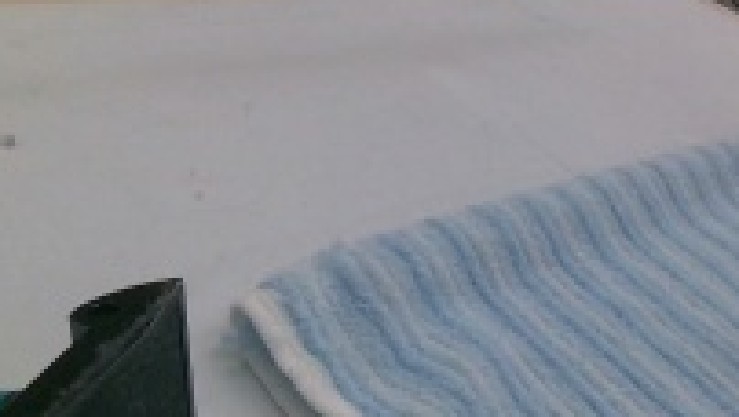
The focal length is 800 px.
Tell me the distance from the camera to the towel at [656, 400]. About 21.7 cm.
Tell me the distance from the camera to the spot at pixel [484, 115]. About 34.3 cm.
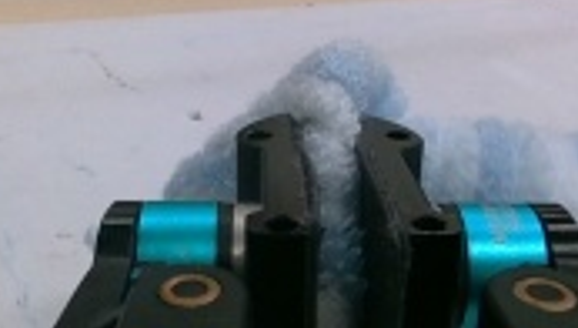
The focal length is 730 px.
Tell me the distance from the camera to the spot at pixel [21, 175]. About 24.0 cm.
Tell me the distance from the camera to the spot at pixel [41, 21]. About 33.5 cm.
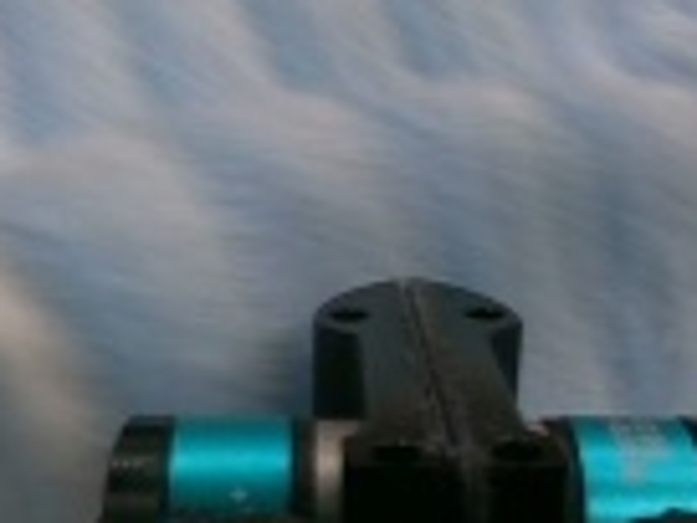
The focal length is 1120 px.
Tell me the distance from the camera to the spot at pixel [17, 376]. About 11.0 cm.
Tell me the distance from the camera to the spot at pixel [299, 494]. About 8.3 cm.
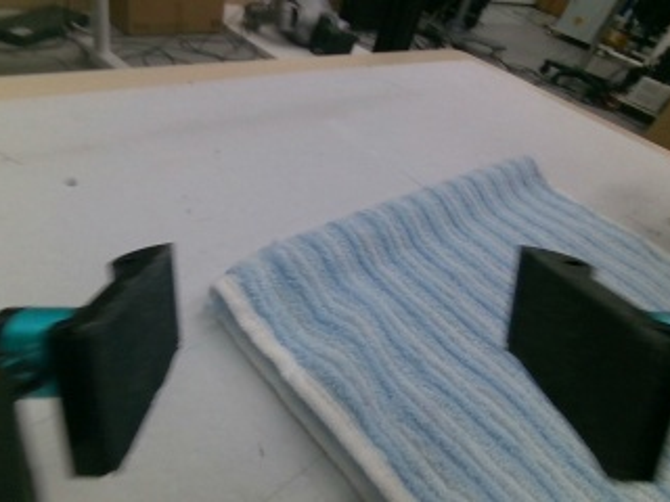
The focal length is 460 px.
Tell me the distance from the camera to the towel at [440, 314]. About 21.2 cm.
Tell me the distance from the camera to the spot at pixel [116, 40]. About 190.4 cm.
